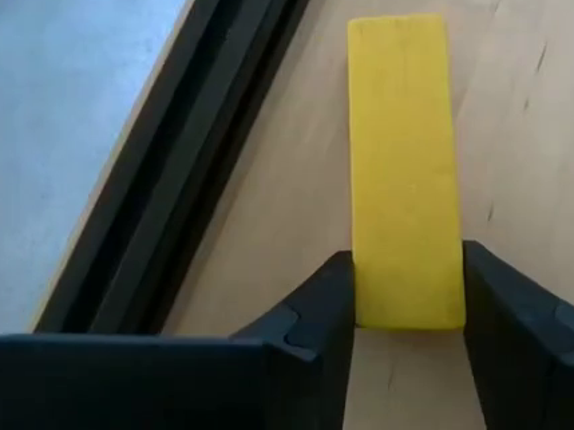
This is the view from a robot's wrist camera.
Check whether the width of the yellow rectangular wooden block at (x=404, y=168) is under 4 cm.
yes
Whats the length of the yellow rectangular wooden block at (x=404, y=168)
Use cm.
7 cm
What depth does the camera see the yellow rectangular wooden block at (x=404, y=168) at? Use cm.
10 cm
